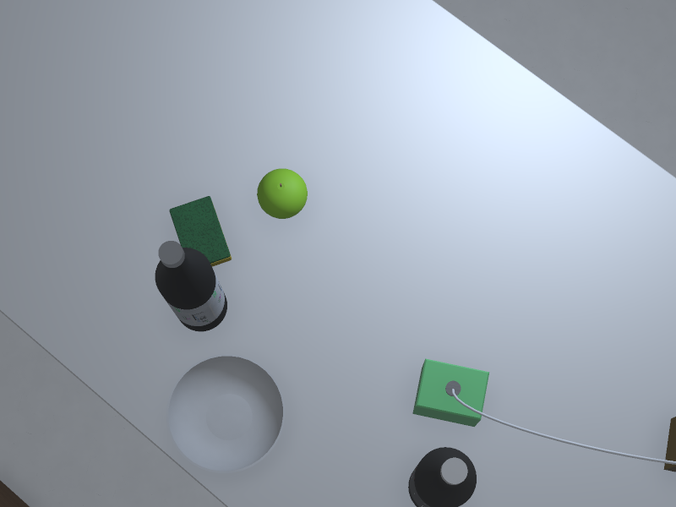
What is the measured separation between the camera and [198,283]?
1.456m

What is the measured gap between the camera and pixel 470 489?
1394 millimetres

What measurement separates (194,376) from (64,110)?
0.473 m

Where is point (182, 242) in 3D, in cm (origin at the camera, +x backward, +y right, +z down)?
(-166.2, -22.9, -1.6)

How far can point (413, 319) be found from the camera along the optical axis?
1655 millimetres

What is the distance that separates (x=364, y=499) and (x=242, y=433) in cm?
19.7

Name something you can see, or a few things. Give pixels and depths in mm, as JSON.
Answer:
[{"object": "sponge", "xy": [201, 230], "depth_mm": 1667}]

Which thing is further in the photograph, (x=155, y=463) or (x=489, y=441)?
(x=155, y=463)

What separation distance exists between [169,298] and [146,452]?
98.5 centimetres

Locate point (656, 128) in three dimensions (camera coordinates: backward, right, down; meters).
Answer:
(-2.549, 0.716, -0.281)

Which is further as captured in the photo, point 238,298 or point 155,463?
point 155,463

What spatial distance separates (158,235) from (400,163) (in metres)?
0.381

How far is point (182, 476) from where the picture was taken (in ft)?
7.734

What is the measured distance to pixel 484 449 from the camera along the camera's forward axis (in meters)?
1.605

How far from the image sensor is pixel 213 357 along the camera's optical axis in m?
1.592

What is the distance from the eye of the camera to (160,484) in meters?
2.353

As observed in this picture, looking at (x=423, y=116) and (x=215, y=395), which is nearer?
(x=215, y=395)

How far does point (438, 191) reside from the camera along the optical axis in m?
1.706
